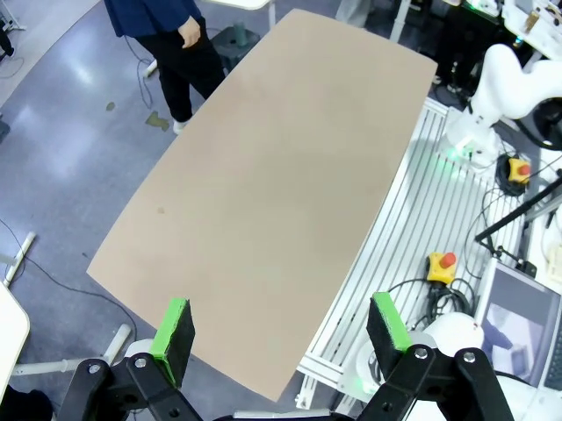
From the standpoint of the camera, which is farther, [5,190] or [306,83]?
[5,190]

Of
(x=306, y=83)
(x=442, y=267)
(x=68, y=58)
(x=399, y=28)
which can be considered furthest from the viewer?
(x=68, y=58)

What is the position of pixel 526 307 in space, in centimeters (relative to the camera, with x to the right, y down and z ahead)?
(77.8, 28.8, 76.1)

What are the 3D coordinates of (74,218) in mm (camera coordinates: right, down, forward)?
(-1335, 17, 1771)

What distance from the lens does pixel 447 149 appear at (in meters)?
0.998

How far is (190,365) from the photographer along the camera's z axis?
1.466 m

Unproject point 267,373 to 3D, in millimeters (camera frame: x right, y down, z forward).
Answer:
(-29, 359, 669)

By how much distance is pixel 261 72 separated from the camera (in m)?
0.962

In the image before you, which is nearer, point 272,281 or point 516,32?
point 272,281

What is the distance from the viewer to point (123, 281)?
745 mm

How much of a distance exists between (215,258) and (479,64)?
2.212 meters

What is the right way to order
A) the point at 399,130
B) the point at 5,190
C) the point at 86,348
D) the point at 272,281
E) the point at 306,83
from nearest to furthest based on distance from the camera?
1. the point at 272,281
2. the point at 399,130
3. the point at 306,83
4. the point at 86,348
5. the point at 5,190

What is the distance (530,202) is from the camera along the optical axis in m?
0.582

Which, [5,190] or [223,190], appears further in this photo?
[5,190]

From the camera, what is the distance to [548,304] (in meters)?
0.755

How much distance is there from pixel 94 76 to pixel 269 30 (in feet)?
4.979

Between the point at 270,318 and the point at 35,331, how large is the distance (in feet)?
5.992

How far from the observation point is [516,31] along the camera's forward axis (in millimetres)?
1263

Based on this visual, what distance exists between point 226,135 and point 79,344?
155.8 centimetres

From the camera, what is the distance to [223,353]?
68.6cm

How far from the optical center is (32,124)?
2.079m

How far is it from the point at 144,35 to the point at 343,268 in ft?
3.773

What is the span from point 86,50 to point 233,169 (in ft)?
8.886
